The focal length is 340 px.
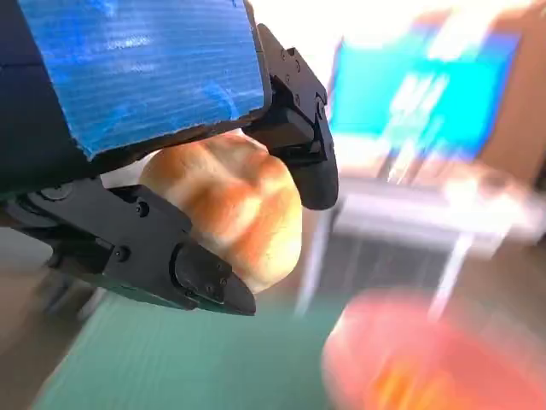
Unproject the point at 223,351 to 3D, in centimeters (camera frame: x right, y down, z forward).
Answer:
(-5.5, 16.6, 38.4)

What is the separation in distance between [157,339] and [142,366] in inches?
1.59

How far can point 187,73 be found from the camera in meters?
0.063

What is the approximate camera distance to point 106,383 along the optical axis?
0.319m

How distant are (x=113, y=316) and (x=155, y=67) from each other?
0.420m

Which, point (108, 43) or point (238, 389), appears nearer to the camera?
point (108, 43)

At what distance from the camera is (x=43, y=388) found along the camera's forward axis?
0.304m

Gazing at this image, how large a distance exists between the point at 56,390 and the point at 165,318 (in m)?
0.137

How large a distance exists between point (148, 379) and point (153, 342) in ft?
0.171

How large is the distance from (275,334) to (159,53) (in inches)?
16.37

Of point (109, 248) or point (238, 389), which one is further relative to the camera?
point (238, 389)

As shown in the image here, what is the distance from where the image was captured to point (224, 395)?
328mm

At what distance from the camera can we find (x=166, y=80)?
0.198 feet

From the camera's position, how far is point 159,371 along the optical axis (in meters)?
0.342

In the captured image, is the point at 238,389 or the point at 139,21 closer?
the point at 139,21

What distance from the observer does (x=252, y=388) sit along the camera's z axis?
13.44 inches

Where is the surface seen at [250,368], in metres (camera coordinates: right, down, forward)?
(-0.024, 0.177, 0.366)

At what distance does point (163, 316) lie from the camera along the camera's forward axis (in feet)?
1.390

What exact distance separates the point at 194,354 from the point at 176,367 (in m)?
0.025

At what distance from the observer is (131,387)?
0.319 metres

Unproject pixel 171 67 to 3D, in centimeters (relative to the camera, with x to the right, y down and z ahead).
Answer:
(-1.8, -2.5, 6.1)
